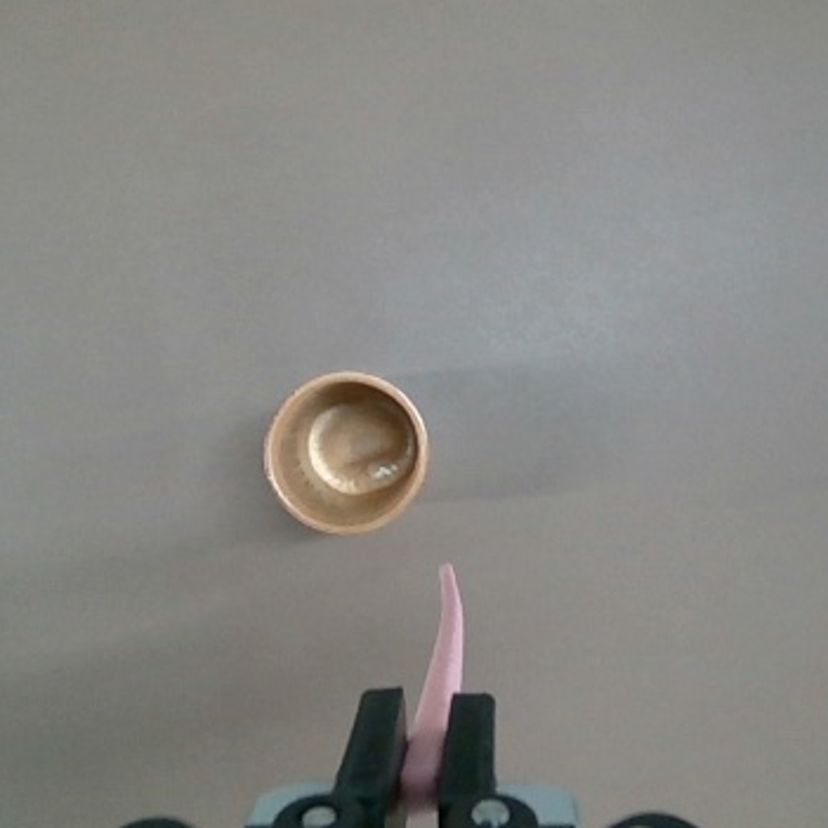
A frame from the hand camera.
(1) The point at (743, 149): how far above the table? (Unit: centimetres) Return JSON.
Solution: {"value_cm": 0.0}
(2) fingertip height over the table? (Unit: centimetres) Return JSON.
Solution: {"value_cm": 41.5}
